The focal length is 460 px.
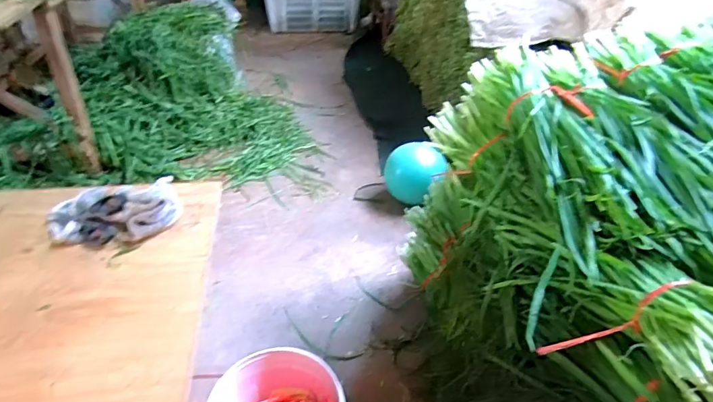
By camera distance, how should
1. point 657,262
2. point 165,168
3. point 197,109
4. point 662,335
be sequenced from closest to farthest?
1. point 662,335
2. point 657,262
3. point 165,168
4. point 197,109

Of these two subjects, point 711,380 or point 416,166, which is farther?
point 416,166

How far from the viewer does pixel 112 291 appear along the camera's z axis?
1.898ft

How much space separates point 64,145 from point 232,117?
0.669m

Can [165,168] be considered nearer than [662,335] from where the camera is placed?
No

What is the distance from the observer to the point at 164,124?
1882mm

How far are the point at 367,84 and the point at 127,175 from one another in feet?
4.981

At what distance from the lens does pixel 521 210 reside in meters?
0.702

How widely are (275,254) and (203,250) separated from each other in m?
0.787

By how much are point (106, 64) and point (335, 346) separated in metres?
1.598

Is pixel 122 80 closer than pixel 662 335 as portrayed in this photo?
No

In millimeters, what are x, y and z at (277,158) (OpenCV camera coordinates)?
(-325, -173, 1882)

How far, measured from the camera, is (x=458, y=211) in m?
0.901

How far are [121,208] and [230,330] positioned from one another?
57.9cm

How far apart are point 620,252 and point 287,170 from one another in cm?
143.7

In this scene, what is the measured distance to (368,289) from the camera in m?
1.315

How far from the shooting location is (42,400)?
1.509 ft

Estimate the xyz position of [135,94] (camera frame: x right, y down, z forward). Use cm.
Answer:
(-90.0, -43.3, 187.9)

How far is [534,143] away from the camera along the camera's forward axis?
0.683m

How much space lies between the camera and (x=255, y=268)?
1.358 meters

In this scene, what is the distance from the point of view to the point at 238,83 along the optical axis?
7.379ft

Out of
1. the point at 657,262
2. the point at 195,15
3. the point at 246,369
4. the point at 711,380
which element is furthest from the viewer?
the point at 195,15

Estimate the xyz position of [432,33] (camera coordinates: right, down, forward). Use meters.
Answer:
(0.390, -0.853, 2.320)
